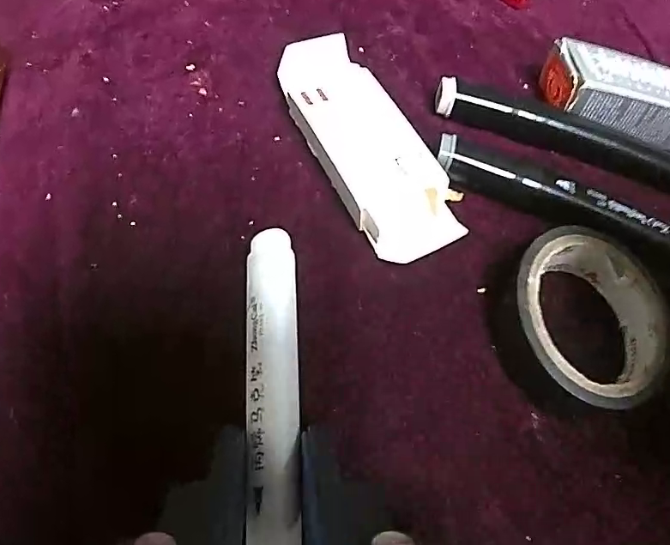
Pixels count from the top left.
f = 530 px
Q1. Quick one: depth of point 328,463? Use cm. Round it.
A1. 10 cm

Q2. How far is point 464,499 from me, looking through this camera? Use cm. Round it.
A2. 13 cm

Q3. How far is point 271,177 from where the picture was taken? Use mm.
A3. 167 mm

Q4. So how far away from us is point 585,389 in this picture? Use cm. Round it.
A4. 13 cm

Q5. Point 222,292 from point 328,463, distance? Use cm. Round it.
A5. 6 cm

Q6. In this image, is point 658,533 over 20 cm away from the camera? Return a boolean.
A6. false

